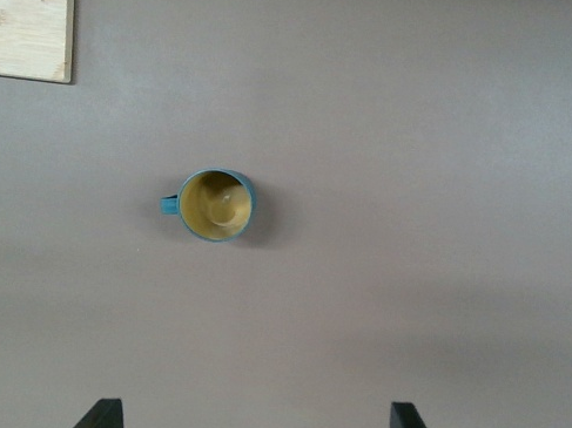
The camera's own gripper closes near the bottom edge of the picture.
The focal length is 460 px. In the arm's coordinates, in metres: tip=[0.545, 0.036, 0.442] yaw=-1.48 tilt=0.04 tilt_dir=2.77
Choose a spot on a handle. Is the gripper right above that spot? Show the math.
Handle: at (168, 204)
Spot straight below the gripper: (285, 240)
Gap right in the picture ≈ -0.131 m
Gap up in the picture ≈ 0.054 m
Picture right, in the arm's axes = (cos(yaw), sin(yaw)) = (cos(-1.48), sin(-1.48)) = (0.091, -0.996)
Picture up, in the arm's axes = (-sin(yaw), cos(yaw)) = (0.996, 0.091)
Move = gap right × picture right + gap up × picture up = -0.131 × (0.091, -0.996) + 0.054 × (0.996, 0.091) = (0.042, 0.135) m
New position = tip + move = (0.545, 0.036) + (0.042, 0.135) = (0.587, 0.171) m
Length of the move = √(0.042² + 0.135²) = 0.141 m
Lined up (within 0.02 m)? 0.141 ≥ 0.02, so no
